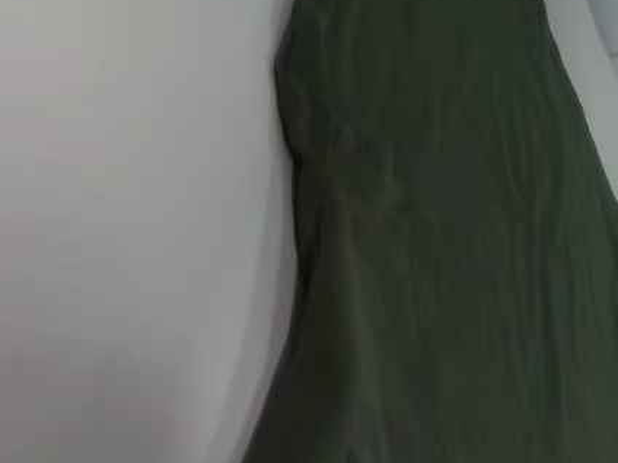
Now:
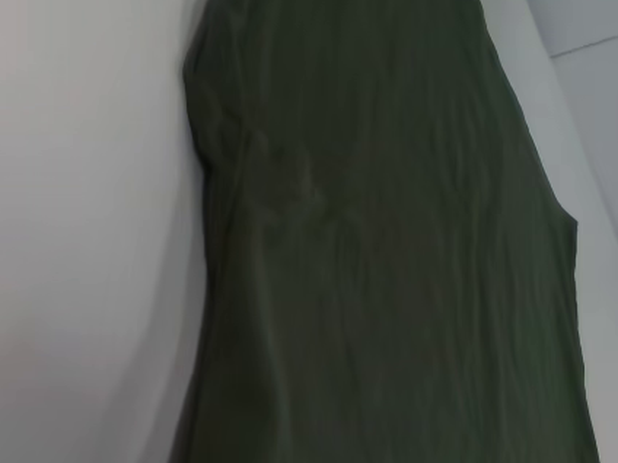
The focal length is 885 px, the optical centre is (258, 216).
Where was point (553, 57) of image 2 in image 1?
[611, 56]
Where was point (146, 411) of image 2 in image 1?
[247, 388]
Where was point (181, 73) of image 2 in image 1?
[272, 70]
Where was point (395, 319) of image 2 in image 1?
[465, 312]
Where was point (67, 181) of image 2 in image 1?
[179, 170]
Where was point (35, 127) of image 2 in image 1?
[152, 120]
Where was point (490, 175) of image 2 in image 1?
[552, 173]
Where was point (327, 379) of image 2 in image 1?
[404, 366]
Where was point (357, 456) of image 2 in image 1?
[432, 442]
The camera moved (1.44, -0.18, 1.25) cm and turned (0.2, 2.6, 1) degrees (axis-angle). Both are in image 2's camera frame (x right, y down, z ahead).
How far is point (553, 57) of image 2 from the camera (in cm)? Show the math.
In image 1: (611, 56)
Lens distortion: small
With the camera's turn undone = (611, 56) rotated by (-0.2, -2.6, -1) degrees = (562, 56)
Parallax in x = 562 - 553 = 9 px, too small to triangulate
Depth ~ 99.1 cm
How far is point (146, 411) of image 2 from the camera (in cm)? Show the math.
In image 1: (247, 388)
Lens distortion: small
With the camera's turn undone = (247, 388) rotated by (-0.2, -2.6, -1) degrees = (210, 392)
Parallax in x = 210 - 146 = 64 px
Pixels from centre = 210 - 258 = -48 px
Depth = (focal length * move right - pixels from centre * move ahead) / parallax = (885 * 1.44 - (-48) * 1.25) / 64 = (1274.4 - (-60)) / 64 = 1334.4 / 64 = 20.9 cm
